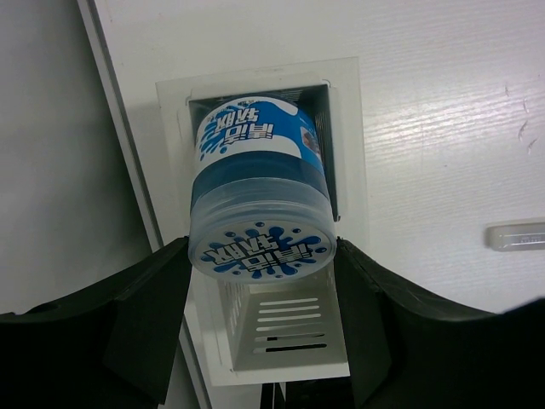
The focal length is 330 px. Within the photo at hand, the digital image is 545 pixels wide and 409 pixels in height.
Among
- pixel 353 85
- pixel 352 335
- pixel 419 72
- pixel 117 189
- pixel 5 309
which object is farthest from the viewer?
pixel 117 189

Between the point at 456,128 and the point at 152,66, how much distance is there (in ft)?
0.910

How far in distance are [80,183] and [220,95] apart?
25.9cm

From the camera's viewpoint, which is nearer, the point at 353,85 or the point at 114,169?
the point at 353,85

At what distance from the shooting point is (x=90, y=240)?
0.353 metres

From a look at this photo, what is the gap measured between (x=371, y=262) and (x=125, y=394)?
0.264ft

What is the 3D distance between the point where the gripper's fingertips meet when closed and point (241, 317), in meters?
0.128

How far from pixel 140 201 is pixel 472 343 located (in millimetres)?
349

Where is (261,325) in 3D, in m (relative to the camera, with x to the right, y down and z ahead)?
(-0.011, 0.093, 0.255)

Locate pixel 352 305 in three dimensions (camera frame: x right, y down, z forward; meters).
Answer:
(0.026, 0.034, 0.111)

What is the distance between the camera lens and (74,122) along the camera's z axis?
1.194 ft

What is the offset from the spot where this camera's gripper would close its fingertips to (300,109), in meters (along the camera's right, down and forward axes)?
(0.018, -0.063, 0.007)

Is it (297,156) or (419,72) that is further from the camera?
(419,72)

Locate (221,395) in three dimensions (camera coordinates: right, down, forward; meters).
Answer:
(-0.060, 0.214, 0.370)

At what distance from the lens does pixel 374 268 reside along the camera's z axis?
0.340 feet

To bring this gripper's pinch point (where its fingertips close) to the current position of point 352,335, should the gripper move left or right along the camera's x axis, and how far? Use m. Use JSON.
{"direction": "right", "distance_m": 0.033}

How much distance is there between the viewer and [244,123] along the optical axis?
0.139 metres

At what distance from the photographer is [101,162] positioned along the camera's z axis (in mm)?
396

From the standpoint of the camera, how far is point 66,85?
1.190ft

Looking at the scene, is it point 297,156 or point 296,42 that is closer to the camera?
point 297,156

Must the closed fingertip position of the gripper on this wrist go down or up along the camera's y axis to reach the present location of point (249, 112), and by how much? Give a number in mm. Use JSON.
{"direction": "up", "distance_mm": 58}

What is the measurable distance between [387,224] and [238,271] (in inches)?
8.49

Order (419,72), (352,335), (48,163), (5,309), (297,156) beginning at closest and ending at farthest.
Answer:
(352,335), (297,156), (5,309), (419,72), (48,163)

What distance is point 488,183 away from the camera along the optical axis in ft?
1.003

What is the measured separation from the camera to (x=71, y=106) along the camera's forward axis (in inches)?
14.33

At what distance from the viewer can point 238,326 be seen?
0.778 ft

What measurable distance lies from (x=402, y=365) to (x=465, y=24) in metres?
0.309
